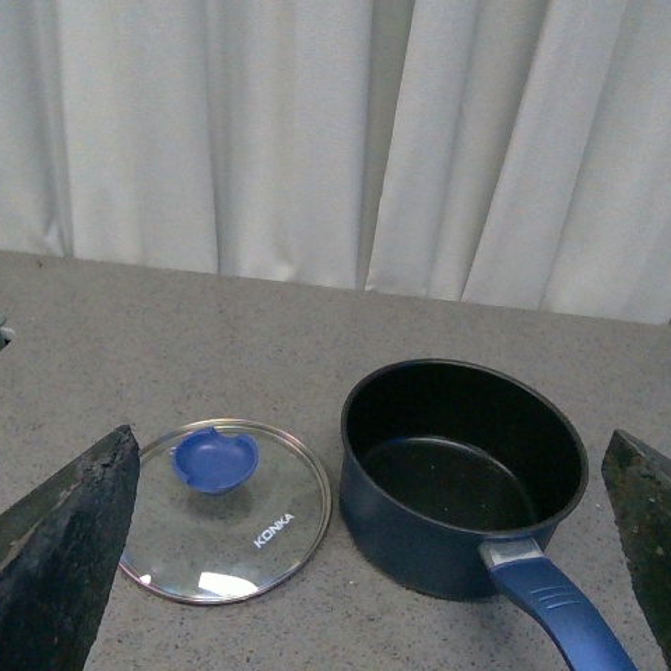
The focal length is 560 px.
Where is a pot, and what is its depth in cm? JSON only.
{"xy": [463, 474], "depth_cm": 46.2}
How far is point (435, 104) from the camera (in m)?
0.577
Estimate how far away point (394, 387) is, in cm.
45.4
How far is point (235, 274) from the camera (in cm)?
74.9
